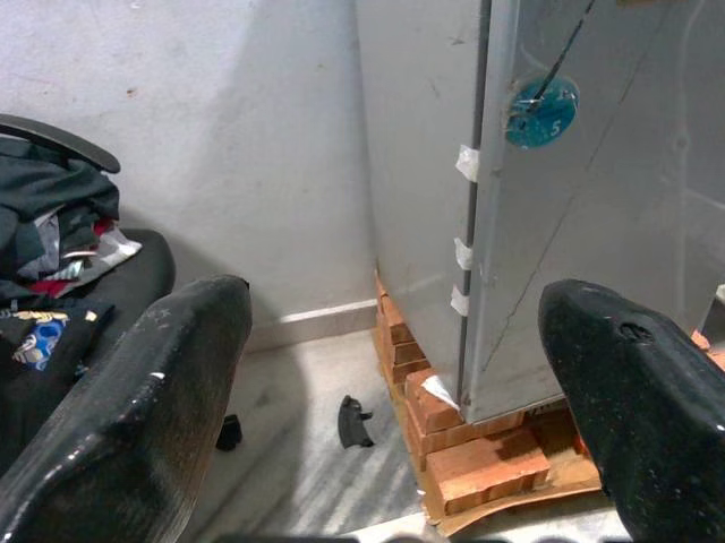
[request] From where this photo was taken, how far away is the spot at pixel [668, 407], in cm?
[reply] 6 cm.
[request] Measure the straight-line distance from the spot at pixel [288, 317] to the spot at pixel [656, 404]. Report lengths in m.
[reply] 1.10 m.
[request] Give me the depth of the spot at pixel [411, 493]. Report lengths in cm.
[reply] 86 cm.
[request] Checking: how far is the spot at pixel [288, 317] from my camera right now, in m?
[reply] 1.14 m.
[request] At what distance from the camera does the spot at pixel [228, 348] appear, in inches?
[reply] 3 in.
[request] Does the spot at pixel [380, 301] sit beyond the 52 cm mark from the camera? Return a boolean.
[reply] True
